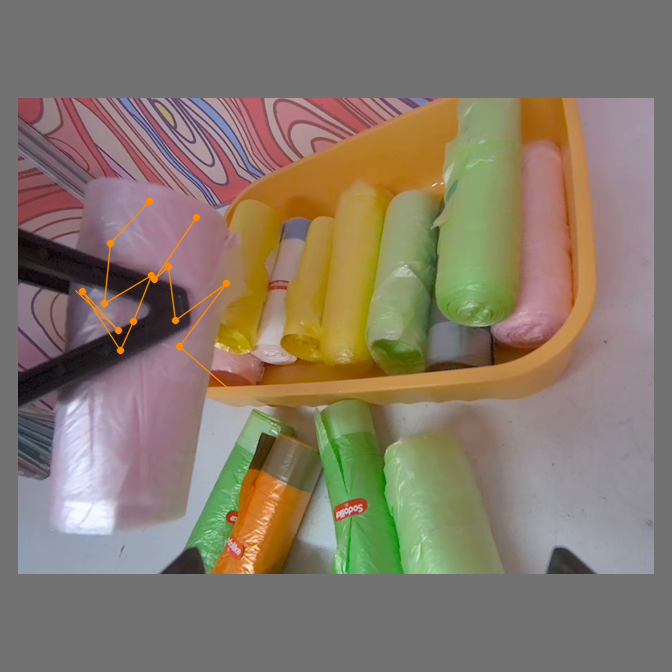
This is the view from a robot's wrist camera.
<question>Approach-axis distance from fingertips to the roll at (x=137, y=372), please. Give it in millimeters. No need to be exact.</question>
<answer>65 millimeters.</answer>
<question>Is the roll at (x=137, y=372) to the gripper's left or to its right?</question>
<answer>Confirmed: left.</answer>
